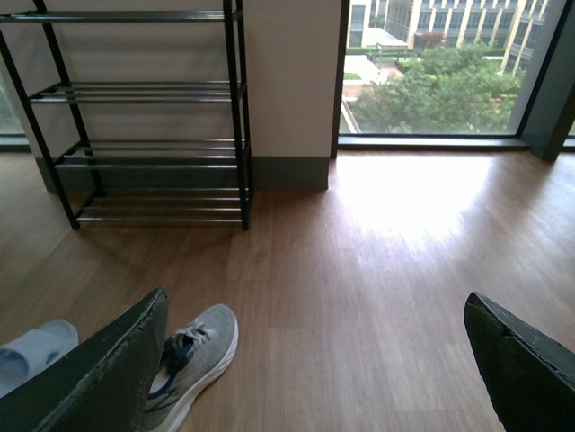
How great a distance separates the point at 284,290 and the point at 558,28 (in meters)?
1.421

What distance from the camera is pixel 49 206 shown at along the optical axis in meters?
1.106

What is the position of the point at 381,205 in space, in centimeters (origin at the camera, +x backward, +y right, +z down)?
(-112.2, 29.3, -4.6)

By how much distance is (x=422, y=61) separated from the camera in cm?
140.5

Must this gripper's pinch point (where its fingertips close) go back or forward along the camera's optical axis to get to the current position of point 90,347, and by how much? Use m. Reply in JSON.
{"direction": "back", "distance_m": 0.027}

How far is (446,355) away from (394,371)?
108 millimetres

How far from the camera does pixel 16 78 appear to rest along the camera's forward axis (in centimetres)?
79.4

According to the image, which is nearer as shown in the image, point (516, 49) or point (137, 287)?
point (137, 287)

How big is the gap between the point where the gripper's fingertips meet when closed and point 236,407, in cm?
56.7

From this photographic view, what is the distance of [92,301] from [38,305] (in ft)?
0.365

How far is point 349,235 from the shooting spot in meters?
0.982

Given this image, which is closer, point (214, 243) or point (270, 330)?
point (270, 330)

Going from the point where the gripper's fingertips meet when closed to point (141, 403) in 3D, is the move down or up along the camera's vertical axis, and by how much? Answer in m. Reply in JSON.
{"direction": "down", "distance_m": 0.021}

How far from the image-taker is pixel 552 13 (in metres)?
1.308

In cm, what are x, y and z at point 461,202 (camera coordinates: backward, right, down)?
(-114.4, 55.7, -5.9)

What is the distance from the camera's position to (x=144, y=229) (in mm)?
1003

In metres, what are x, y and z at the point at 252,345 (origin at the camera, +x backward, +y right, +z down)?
(-0.680, -0.068, 0.237)

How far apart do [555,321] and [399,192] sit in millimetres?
588

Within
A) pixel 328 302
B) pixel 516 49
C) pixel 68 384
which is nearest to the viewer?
pixel 68 384

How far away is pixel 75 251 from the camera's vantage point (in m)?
0.914

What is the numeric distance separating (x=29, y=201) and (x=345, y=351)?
1.086m

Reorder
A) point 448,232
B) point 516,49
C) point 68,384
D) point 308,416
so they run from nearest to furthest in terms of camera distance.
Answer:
1. point 68,384
2. point 308,416
3. point 448,232
4. point 516,49

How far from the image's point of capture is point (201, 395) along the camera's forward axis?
23.56 inches

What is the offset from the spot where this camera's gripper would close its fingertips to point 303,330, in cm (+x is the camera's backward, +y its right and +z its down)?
(-60.9, 2.3, 19.6)

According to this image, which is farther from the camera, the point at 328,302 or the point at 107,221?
the point at 107,221

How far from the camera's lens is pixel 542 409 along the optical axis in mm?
73

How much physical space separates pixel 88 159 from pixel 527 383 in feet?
4.142
